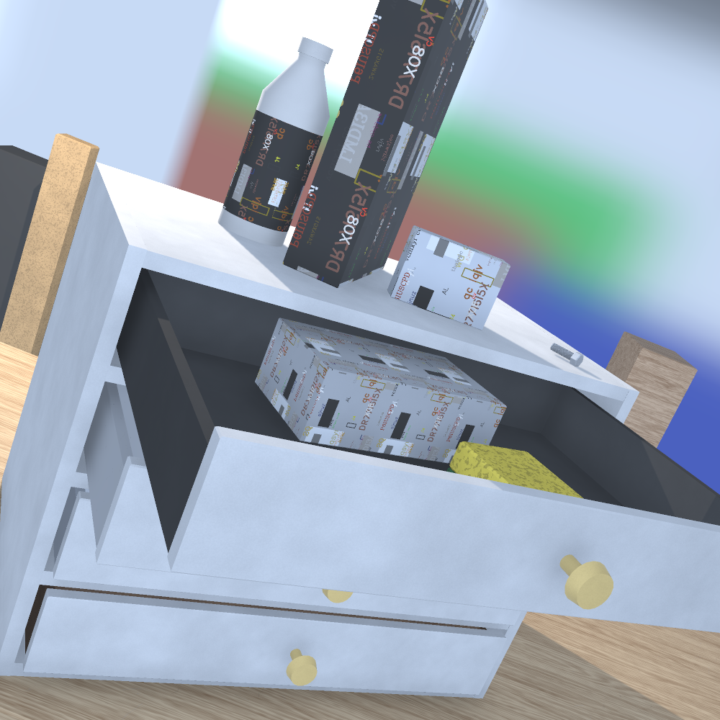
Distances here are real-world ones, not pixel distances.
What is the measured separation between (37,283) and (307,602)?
1551mm

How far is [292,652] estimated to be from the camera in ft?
2.454

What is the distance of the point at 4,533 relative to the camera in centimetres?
80.1

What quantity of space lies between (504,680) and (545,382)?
0.355 metres

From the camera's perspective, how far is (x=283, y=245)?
0.800m

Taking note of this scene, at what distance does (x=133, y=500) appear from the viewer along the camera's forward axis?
1.691ft

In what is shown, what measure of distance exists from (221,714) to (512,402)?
1.301 feet

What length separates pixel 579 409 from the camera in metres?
0.815

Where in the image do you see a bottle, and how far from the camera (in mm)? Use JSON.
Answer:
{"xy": [279, 149], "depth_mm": 738}

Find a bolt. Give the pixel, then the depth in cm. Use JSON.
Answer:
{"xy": [571, 356], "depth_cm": 78.8}

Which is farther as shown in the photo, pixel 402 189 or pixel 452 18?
pixel 402 189

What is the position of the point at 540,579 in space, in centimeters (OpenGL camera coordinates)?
(10.5, -12.7, -48.0)

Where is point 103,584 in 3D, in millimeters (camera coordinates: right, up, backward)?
(-203, -178, -654)

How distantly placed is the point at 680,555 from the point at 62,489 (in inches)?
17.23

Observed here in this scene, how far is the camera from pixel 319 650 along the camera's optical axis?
29.98 inches

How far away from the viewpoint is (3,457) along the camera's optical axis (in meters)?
0.970

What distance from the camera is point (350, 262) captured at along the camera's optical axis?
2.318 feet

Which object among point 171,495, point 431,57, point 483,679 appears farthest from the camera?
point 483,679

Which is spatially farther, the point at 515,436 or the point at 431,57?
the point at 515,436
